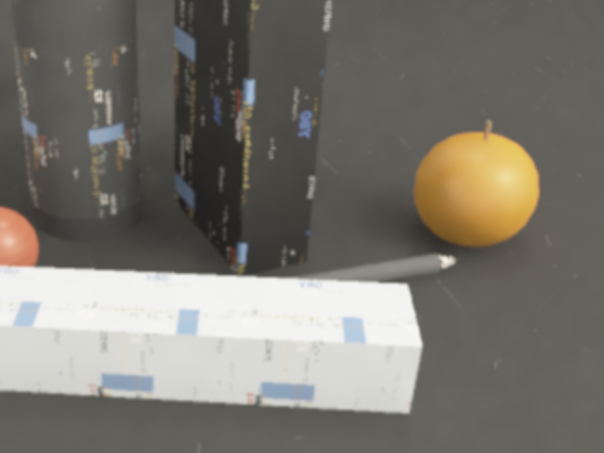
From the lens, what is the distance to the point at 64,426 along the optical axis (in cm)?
35.5

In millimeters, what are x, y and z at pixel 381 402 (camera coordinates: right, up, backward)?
(33, -76, -379)

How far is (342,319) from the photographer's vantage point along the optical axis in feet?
1.229

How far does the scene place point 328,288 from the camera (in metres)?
0.394

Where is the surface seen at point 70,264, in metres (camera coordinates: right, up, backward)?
(-0.127, -0.021, -0.464)

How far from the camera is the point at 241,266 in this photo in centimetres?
46.1

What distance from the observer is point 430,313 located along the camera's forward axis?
0.450 m

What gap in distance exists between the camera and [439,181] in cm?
48.3

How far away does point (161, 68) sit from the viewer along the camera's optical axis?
0.734m

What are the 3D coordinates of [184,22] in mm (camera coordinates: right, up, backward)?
(-63, 108, -465)

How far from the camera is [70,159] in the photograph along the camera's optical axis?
1.505ft

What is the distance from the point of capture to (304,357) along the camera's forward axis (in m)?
0.365
